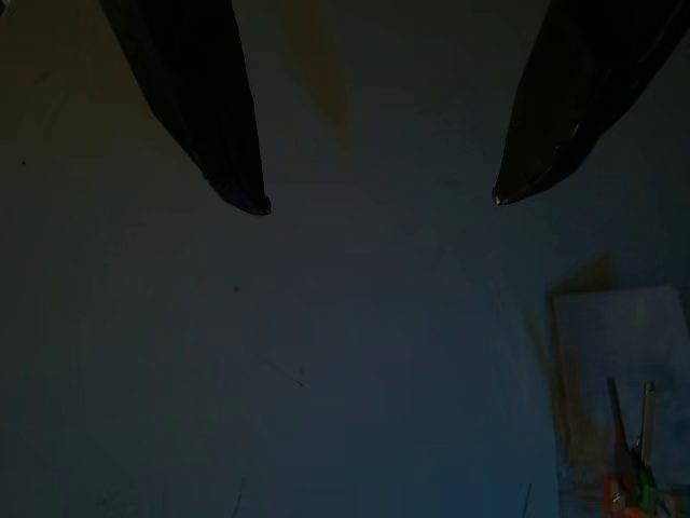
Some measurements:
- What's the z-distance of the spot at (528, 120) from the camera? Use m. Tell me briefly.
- From the viewpoint of this photo, the spot at (528, 120) is 0.090 m away.
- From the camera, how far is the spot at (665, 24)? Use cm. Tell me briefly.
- The camera is separated from the spot at (665, 24) by 6.4 cm.
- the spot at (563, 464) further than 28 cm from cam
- No.
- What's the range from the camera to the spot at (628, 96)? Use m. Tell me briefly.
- The spot at (628, 96) has a depth from the camera of 0.070 m.
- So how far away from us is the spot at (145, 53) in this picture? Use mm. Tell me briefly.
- From the viewpoint of this photo, the spot at (145, 53) is 65 mm away.
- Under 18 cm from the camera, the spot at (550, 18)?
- Yes.
